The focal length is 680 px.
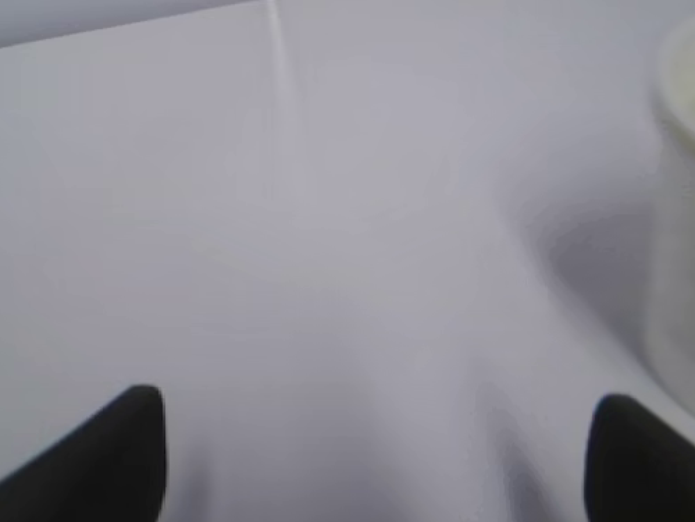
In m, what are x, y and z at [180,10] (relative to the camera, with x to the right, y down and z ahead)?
(-0.101, -0.152, 0.416)

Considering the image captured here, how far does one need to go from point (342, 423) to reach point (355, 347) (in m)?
0.03

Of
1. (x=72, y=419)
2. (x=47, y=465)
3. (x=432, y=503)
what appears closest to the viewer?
(x=47, y=465)

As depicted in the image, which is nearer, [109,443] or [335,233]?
[109,443]

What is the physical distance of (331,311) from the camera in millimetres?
219

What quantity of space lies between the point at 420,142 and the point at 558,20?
11.8 centimetres

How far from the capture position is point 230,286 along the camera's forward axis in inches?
9.22

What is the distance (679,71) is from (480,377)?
0.307 feet

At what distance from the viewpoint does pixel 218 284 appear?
0.24m

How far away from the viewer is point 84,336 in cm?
22.8

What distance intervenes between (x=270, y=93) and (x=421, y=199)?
11.4cm

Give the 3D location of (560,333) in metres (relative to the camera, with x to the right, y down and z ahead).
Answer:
(0.063, 0.021, 0.199)

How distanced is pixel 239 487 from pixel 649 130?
19.9 cm

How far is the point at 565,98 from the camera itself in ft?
0.94

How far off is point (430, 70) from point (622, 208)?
0.13 meters

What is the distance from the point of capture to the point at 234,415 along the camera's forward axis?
0.643 ft

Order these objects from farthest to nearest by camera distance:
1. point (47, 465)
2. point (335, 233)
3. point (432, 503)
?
1. point (335, 233)
2. point (432, 503)
3. point (47, 465)

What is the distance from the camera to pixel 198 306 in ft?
0.75

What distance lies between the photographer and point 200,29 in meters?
0.39

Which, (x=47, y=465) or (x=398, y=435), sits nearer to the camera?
(x=47, y=465)

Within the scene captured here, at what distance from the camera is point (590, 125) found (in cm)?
27.0

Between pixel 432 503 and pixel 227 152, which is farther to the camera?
pixel 227 152

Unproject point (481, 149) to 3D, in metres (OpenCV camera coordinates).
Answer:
(0.054, -0.044, 0.270)
